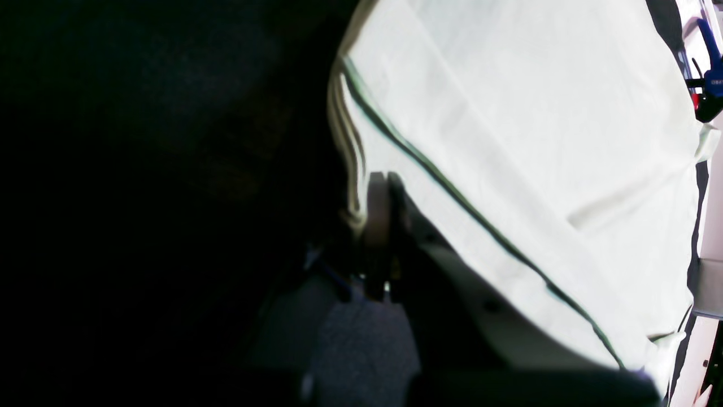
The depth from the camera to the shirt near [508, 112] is 15.9 centimeters.
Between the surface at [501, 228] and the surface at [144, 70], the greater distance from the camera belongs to the surface at [501, 228].
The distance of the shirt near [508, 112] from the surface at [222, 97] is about 13.6 centimeters.
